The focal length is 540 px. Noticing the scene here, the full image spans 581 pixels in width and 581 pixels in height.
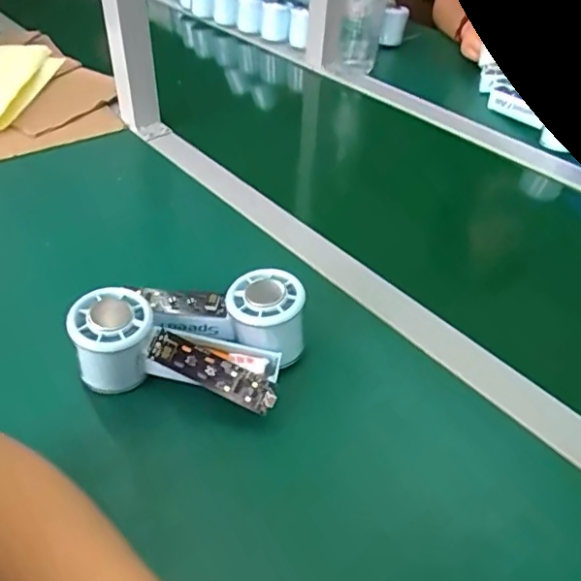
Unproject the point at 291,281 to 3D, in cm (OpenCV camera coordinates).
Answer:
(0.0, -0.7, 40.5)

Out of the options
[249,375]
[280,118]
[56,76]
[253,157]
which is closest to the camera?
[249,375]

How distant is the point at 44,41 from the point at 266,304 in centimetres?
73.8

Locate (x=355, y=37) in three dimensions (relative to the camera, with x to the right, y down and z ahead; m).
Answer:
(0.102, -0.399, 0.832)

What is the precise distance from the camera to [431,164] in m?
1.027

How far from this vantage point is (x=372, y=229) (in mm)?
1093

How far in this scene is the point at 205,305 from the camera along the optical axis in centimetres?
40.7

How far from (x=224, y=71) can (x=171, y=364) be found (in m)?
0.834

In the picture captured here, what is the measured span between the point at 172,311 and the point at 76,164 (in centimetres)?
34.3

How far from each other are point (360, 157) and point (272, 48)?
261mm

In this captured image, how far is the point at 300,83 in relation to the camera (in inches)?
37.36

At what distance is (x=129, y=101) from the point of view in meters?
0.681

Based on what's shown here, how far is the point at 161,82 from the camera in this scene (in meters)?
0.707

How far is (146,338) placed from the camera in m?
0.375

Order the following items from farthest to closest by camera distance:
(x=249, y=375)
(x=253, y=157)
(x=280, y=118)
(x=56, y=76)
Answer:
(x=280, y=118), (x=253, y=157), (x=56, y=76), (x=249, y=375)

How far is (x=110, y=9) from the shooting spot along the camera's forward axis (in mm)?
617

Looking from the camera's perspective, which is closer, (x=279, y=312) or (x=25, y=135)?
(x=279, y=312)

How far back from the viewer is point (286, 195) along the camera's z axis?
39.49 inches

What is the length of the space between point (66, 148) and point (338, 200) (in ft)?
1.770

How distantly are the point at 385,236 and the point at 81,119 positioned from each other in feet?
2.103

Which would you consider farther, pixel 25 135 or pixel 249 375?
pixel 25 135

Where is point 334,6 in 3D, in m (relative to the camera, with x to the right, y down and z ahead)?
(0.067, -0.437, 0.808)

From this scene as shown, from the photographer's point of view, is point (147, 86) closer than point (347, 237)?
Yes
